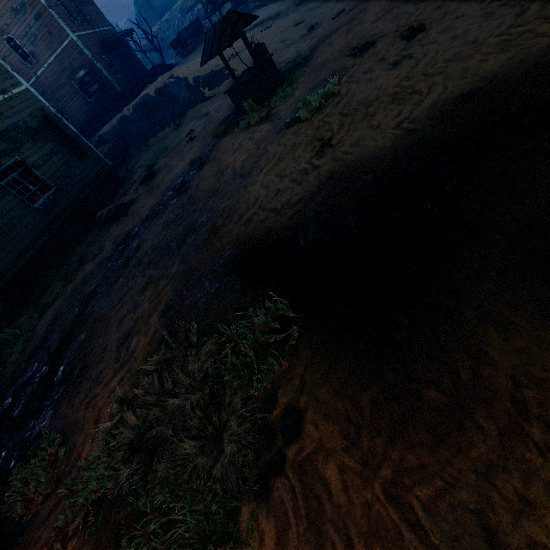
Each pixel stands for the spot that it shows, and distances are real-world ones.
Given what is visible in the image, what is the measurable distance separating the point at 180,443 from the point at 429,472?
67.7 inches

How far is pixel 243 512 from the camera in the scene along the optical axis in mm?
1986

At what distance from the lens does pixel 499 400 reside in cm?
161

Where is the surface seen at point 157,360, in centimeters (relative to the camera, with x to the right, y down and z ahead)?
(-132, 96, 309)

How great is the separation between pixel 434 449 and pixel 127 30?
107ft

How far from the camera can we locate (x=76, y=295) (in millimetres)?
7453

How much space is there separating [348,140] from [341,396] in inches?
154

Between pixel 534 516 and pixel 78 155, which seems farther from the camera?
pixel 78 155

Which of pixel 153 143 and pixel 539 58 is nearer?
pixel 539 58

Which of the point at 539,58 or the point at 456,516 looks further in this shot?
the point at 539,58

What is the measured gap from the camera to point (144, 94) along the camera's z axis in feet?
59.5

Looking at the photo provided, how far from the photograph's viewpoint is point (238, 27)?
8.24 m

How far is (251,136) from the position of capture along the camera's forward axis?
764cm

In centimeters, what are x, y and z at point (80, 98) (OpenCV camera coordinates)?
(-1578, -1432, 2230)

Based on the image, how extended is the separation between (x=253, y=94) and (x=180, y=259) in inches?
282

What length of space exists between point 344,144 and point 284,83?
576 centimetres

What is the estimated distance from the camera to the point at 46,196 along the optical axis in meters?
11.1

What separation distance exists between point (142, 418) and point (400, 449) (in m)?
2.37

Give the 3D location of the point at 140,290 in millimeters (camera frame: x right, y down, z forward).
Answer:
(-2634, 311, 5387)

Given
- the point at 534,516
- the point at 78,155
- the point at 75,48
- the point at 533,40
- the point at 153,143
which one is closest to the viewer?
the point at 534,516

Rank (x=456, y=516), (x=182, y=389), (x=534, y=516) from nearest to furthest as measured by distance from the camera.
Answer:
(x=534, y=516) < (x=456, y=516) < (x=182, y=389)

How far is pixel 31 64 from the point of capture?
67.8 feet

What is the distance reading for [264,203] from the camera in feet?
15.1
